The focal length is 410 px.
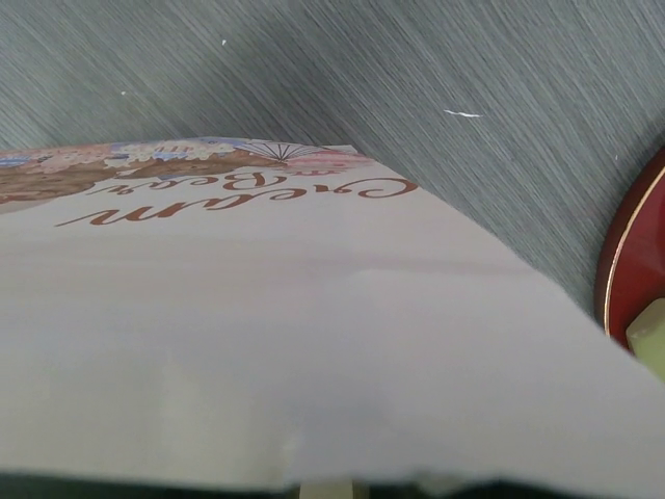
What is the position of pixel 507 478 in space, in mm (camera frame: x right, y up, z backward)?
(13, -17, -29)

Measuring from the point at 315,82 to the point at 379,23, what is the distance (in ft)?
0.174

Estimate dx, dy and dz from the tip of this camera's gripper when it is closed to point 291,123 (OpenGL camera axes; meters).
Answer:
(-0.025, 0.101, -0.118)

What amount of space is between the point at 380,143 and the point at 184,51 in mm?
138

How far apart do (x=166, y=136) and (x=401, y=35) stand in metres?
0.165

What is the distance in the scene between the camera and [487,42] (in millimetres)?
254

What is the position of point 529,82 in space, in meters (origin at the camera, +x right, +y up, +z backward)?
(0.127, 0.108, -0.262)

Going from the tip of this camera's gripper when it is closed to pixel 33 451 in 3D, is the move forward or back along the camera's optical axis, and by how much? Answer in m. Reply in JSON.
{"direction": "back", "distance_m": 0.119}

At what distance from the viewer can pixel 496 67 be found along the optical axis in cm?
25.9

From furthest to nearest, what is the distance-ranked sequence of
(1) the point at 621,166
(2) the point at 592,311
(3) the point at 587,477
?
(2) the point at 592,311, (1) the point at 621,166, (3) the point at 587,477

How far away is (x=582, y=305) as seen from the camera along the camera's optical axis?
310 millimetres

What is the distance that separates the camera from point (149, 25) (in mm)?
249

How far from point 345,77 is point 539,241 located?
18.0cm

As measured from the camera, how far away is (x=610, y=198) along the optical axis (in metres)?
0.286

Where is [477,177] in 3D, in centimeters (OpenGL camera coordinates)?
(9.9, 4.9, -28.0)

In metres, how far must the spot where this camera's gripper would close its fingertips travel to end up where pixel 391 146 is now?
0.156

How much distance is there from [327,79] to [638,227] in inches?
9.32

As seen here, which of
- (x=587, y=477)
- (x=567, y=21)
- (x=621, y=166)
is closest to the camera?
(x=587, y=477)

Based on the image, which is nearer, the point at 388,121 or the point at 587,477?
the point at 587,477

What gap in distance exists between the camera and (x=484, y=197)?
0.284 meters

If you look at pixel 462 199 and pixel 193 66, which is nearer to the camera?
pixel 193 66

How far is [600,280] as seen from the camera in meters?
0.294

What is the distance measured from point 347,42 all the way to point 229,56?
0.246ft

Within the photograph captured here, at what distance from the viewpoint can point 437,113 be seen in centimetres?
26.7

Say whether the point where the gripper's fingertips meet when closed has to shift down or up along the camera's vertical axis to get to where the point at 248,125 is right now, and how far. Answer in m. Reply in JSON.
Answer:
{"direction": "up", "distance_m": 0.099}

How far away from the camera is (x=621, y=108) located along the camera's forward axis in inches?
10.55
